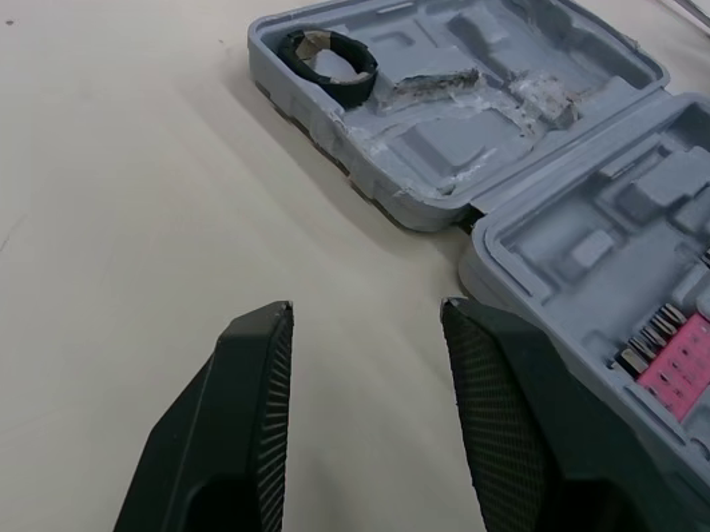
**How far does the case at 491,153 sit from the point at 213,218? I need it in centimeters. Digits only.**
11.8

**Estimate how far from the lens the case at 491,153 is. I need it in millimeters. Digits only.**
221

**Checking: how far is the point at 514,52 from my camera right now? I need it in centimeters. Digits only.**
26.7

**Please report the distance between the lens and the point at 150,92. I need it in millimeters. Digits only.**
204

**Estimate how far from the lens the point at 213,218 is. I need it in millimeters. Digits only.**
175

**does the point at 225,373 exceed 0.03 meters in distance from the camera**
yes

